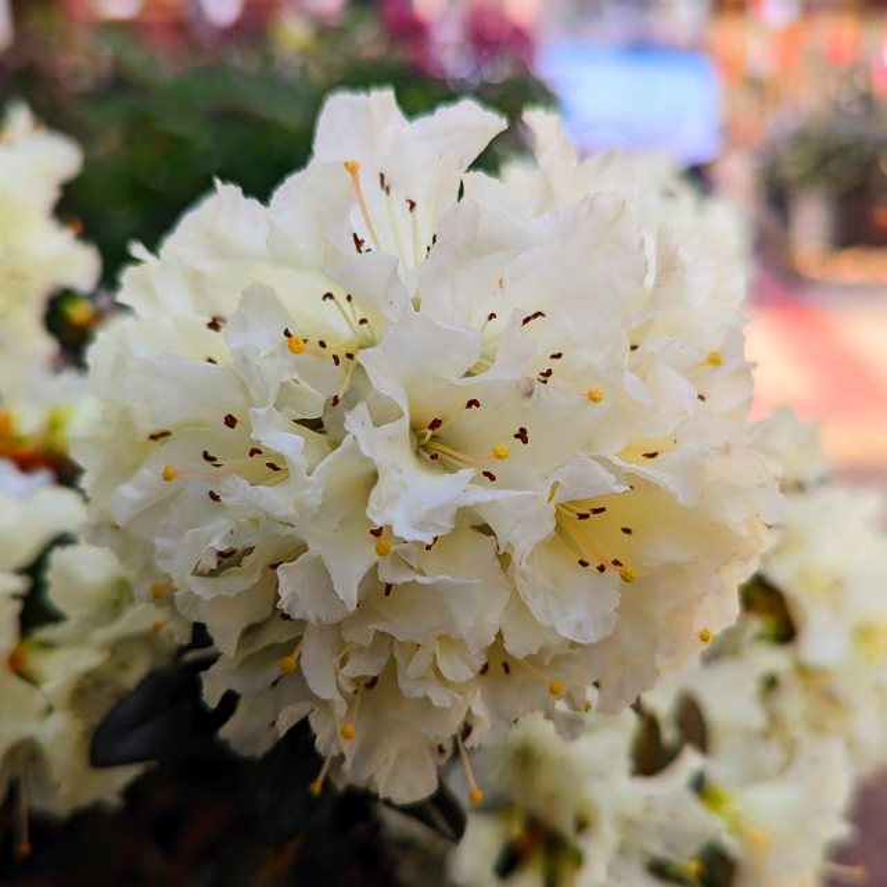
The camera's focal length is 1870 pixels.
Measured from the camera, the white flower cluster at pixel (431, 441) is 15.1 inches away.
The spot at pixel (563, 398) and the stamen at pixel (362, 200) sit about 2.5 inches from each other.
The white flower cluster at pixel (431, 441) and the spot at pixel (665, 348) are 2.0 inches apart.
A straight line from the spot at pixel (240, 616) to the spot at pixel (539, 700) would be 2.5 inches long.
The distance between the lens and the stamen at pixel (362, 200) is 15.4 inches.
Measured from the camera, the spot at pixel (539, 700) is 15.3 inches away.
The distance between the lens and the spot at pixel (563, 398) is 14.5 inches.
